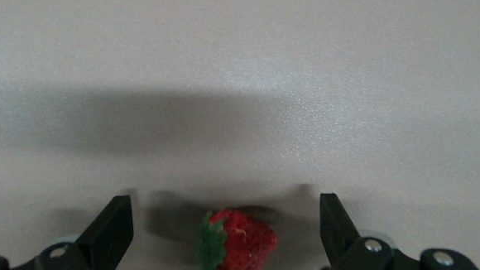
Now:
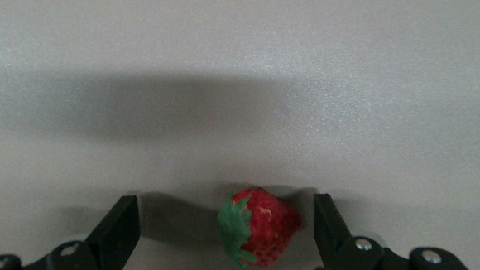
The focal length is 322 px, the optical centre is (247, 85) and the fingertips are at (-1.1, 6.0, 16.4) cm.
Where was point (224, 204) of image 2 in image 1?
[202, 224]
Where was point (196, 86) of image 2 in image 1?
[186, 102]
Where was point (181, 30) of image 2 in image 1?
[176, 42]
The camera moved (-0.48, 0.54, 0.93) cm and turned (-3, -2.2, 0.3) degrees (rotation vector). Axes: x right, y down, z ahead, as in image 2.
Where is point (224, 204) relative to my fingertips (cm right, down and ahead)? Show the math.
Match in image 1: (202, 224)
Lens distortion: small
Corrected for the turn = (202, 224) rotated by (3, 2.2, -0.3) degrees = (216, 204)
Disparity in x = 216 − 224 = -8 px, too small to triangulate
Depth ≈ 13.7 cm
Right of the camera = (x − centre x) × depth ÷ focal length = (224 − 247) × 13.7 ÷ 322 = -1.0 cm
Down from the camera = (y − centre y) × depth ÷ focal length = (204 − 85) × 13.7 ÷ 322 = 5.1 cm
Offset = (right, down, depth) − fingertips = (-1.0, 5.1, 13.7) − (-1.1, 6.0, 16.4) = (0.1, -0.9, -2.7) cm
Would the fingertips close on that exact spot? maybe
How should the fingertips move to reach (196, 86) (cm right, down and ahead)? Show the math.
Match in image 1: (186, 102)
Lens distortion: small
Corrected for the turn = (186, 102) rotated by (3, 2.2, -0.3) degrees = (199, 85)
Disparity in x = 199 − 196 = 3 px, too small to triangulate
Depth ≈ 15.3 cm
Right of the camera = (x − centre x) × depth ÷ focal length = (196 − 247) × 15.3 ÷ 322 = -2.4 cm
Down from the camera = (y − centre y) × depth ÷ focal length = (86 − 85) × 15.3 ÷ 322 = 0.0 cm
Offset = (right, down, depth) − fingertips = (-2.4, 0.0, 15.3) − (-1.1, 6.0, 16.4) = (-1.3, -6.0, -1.1) cm
Would the fingertips close on that exact spot? no
